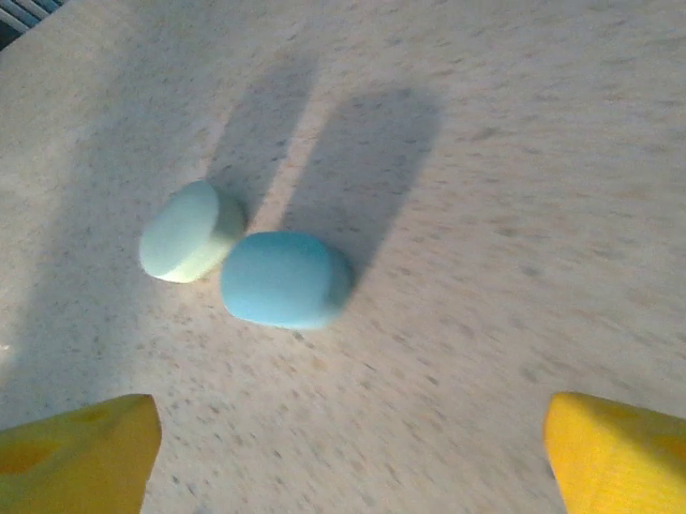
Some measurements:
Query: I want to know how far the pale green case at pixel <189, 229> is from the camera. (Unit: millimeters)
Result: about 210 millimeters
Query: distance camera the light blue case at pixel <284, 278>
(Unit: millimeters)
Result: about 172 millimeters
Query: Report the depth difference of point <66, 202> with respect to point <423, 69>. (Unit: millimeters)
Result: about 126 millimeters
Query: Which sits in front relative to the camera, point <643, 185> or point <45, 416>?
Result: point <643, 185>
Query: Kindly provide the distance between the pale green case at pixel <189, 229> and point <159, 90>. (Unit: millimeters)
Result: about 151 millimeters
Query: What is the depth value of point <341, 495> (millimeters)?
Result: about 166 millimeters
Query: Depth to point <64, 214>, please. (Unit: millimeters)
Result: about 320 millimeters
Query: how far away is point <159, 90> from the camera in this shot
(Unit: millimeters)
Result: about 300 millimeters
